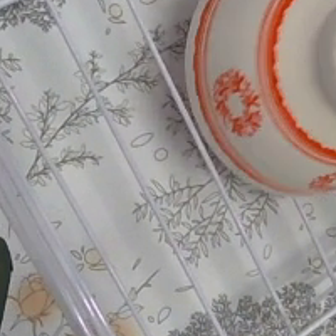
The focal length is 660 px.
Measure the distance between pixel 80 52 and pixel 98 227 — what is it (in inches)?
3.04

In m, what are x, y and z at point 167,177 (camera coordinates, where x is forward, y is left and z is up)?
(0.305, 0.000, -0.004)

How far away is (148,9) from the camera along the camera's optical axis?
0.30 meters

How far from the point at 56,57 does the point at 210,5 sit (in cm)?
7.1

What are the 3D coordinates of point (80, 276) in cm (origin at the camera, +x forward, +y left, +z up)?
(29.3, 3.9, -4.8)

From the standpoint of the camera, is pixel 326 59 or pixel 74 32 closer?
pixel 326 59

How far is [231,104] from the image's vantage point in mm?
253

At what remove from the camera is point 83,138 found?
29.1 cm

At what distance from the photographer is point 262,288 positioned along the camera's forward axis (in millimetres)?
324

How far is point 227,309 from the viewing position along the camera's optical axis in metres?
0.32

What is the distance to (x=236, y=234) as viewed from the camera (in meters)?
0.32

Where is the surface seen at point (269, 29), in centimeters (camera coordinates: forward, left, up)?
(24.4, -3.8, 5.1)

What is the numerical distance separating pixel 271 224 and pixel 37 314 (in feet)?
0.39

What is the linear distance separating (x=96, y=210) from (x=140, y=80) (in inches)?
2.44

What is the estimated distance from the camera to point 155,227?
0.998 feet

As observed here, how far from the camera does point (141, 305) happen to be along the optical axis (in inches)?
11.94

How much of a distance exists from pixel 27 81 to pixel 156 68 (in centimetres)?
5.8

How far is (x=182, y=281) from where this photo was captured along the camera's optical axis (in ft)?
1.01

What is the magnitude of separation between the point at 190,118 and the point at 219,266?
0.07 metres
